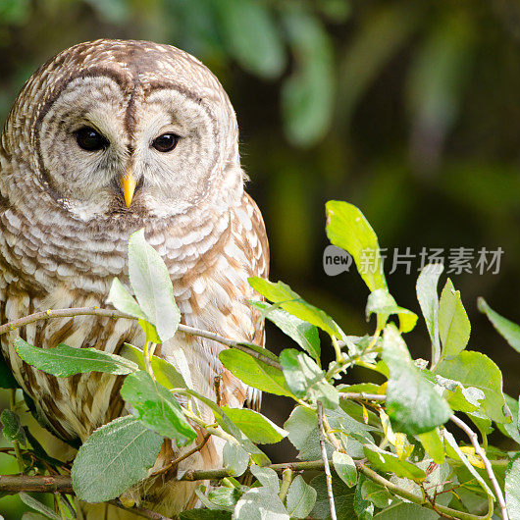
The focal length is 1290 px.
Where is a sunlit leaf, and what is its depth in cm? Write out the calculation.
Pixel: (73, 360)
Edges: (15, 350), (136, 368)
Apparent size = sqrt((136 - 15)^2 + (368 - 350)^2) = 122 px
Real size ≈ 6.5 cm
Depth = focal length * real size / apparent size = 1290 * 6.5 / 122 = 68.7 cm
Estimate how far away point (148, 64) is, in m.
0.890
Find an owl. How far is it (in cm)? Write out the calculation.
Pixel: (85, 220)
Edges: (109, 39), (148, 506)
Apparent size = sqrt((148 - 109)^2 + (506 - 39)^2) = 469 px
Real size ≈ 33.3 cm
Depth = focal length * real size / apparent size = 1290 * 33.3 / 469 = 91.6 cm
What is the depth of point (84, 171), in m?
0.921
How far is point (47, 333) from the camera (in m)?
0.909
